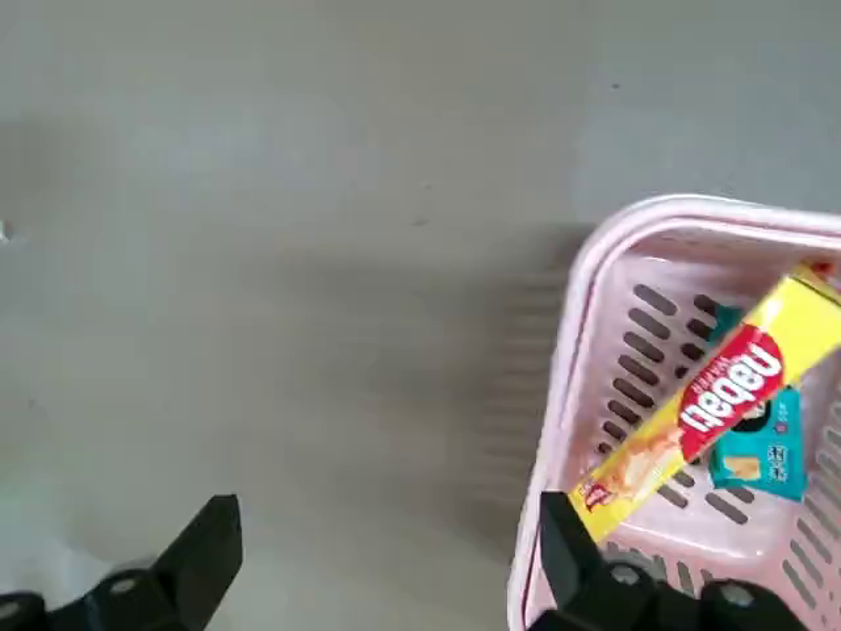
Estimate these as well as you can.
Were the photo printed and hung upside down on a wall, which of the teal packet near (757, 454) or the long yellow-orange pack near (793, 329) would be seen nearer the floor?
the long yellow-orange pack
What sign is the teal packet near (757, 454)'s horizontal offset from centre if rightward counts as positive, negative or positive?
positive
